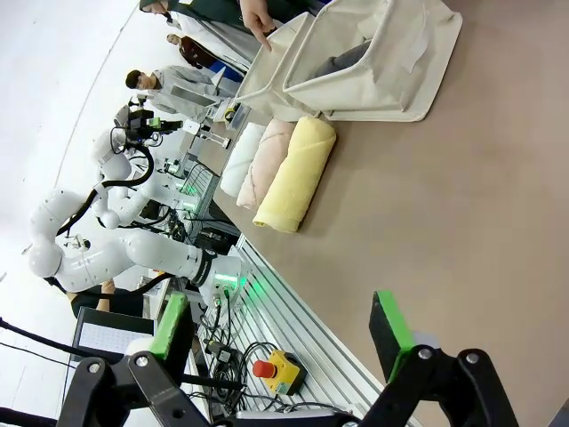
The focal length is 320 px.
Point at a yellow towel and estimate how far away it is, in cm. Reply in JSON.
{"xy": [296, 173], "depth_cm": 55.6}
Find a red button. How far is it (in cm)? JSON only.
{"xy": [260, 368], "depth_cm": 63.0}
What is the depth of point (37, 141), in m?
3.888
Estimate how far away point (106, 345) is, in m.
1.068
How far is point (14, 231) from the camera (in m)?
3.811
